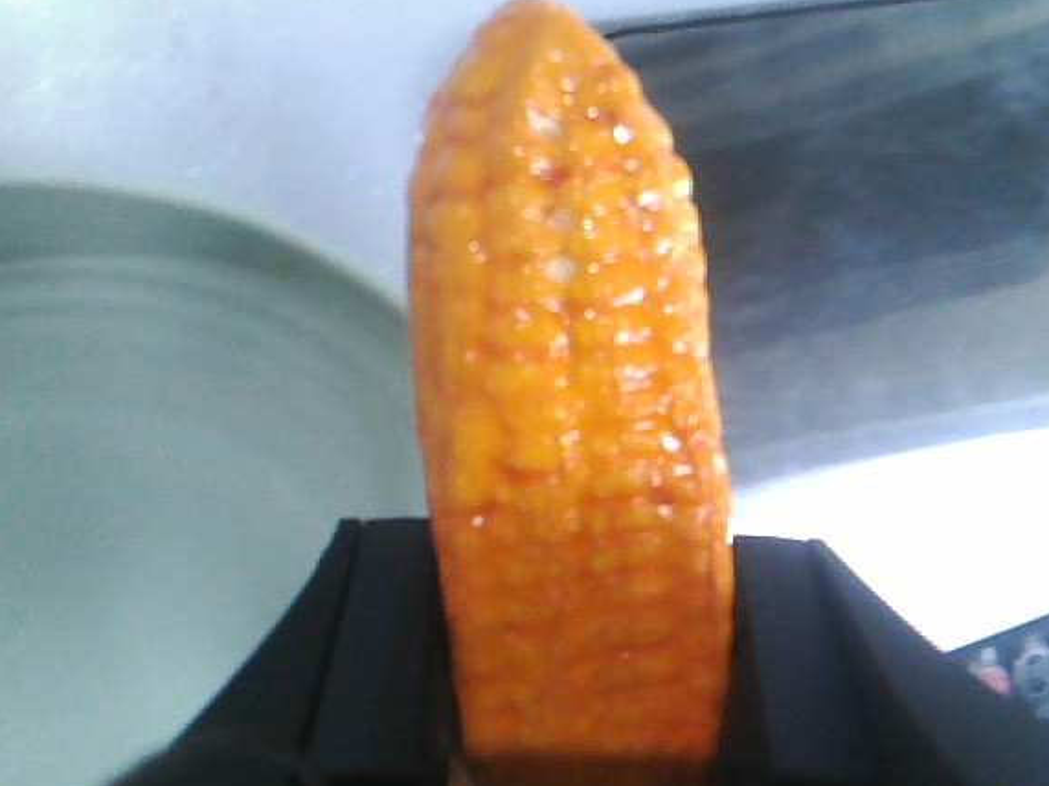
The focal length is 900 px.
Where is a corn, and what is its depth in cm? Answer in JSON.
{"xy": [570, 410], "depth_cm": 8.7}
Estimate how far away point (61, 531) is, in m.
0.17
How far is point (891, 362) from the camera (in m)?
0.19
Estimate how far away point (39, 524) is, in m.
0.17
